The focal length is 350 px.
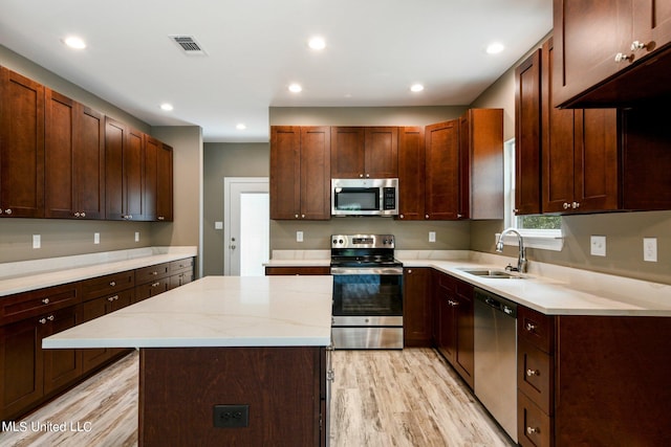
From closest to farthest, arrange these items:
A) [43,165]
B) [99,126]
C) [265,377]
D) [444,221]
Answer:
[265,377]
[43,165]
[99,126]
[444,221]

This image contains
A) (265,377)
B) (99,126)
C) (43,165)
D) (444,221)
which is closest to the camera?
(265,377)

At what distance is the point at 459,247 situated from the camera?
4.20m

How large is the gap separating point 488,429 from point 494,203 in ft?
6.49

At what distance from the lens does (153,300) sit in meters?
1.66

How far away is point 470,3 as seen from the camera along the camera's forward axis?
226 cm

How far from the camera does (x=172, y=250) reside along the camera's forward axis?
489 cm

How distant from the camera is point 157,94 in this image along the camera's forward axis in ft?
12.4

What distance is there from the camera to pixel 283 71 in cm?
325

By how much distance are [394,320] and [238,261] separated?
3327mm

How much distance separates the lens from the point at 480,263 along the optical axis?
12.4 feet

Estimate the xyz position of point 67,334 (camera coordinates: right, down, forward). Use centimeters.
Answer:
(-89, 37, 115)

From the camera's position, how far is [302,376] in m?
1.20

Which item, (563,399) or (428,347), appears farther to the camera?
(428,347)

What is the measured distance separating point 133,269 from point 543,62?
3.79m

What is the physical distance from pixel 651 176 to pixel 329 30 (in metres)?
2.16

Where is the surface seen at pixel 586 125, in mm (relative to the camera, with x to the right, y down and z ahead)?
(1293, -507, 1785)

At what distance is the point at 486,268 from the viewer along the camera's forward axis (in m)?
3.20

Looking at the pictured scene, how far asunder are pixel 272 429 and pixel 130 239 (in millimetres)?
3993

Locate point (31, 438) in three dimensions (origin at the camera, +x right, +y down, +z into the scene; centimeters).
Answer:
(-183, 130, 210)

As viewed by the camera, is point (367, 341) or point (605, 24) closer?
point (605, 24)

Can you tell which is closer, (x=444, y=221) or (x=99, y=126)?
(x=99, y=126)

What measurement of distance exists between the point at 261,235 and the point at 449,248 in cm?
324
